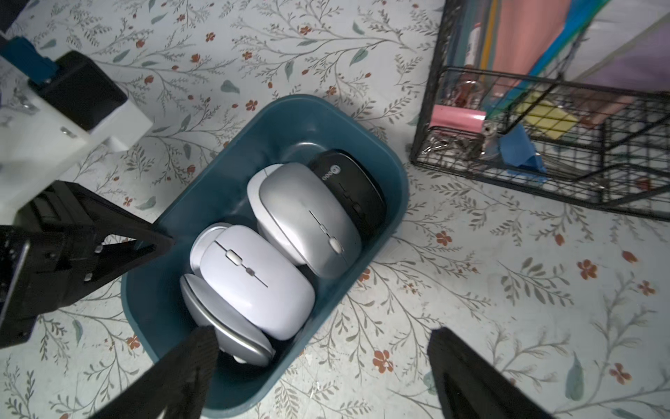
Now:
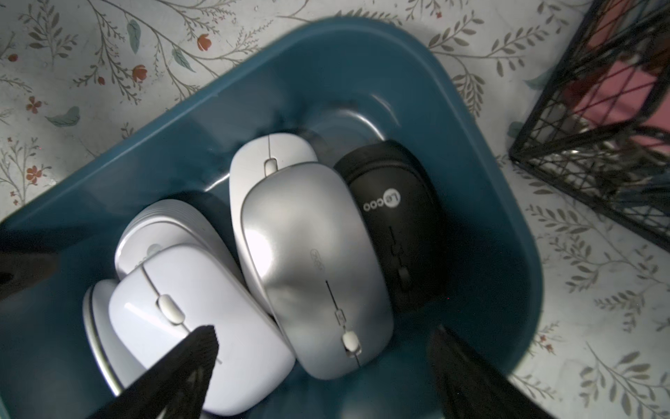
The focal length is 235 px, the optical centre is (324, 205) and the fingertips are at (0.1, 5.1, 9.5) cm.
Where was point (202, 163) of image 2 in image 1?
[229, 195]
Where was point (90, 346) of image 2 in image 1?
[189, 302]
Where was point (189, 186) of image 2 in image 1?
[224, 213]
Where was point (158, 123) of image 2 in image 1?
[203, 172]
